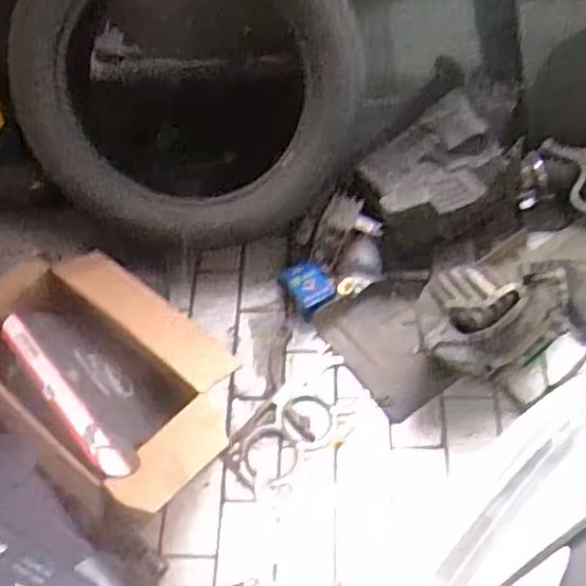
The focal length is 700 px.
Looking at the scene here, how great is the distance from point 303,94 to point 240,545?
101.3 centimetres

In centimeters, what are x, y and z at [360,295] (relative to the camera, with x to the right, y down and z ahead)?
(14.1, 0.4, 145.8)

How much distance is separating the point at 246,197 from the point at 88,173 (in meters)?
0.311

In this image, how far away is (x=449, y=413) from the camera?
1352 millimetres

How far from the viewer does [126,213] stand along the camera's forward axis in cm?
144.1

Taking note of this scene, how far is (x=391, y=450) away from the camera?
1329mm

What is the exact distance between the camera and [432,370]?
142.5 cm

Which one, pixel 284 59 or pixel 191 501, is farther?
pixel 284 59

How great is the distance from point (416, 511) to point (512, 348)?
0.331 meters

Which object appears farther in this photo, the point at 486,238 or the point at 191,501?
the point at 486,238

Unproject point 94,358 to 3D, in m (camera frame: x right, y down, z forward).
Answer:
(-0.344, 0.114, 1.230)

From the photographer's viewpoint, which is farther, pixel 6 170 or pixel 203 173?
pixel 203 173

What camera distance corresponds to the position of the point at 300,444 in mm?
1338

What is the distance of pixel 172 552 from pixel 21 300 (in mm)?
536

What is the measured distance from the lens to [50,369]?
1.195m

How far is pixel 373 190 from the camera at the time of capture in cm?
148.7

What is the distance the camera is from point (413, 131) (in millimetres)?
1532

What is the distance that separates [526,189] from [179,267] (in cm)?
77.9

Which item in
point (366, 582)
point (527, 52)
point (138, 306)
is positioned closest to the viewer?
point (366, 582)

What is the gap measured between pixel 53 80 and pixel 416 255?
79.6 centimetres

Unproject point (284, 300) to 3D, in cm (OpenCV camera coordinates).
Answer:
(-1.8, 1.6, 150.6)

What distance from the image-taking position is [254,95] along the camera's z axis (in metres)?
1.703

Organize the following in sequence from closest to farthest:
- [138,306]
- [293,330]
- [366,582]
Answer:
[366,582] < [138,306] < [293,330]
